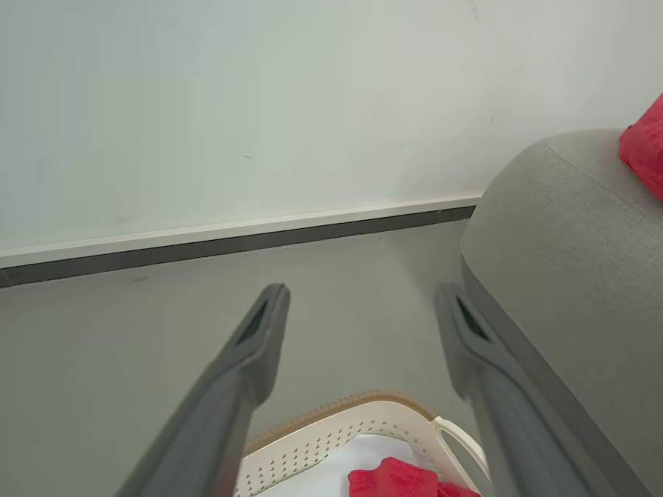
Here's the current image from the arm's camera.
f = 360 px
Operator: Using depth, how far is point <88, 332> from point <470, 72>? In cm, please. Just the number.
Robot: 75.7
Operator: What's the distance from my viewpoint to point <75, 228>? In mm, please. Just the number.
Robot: 574
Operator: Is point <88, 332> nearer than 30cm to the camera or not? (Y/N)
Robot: N
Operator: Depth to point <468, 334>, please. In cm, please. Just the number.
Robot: 8.1
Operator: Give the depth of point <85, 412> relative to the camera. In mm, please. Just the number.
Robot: 467
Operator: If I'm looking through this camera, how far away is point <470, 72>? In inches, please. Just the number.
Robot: 24.9
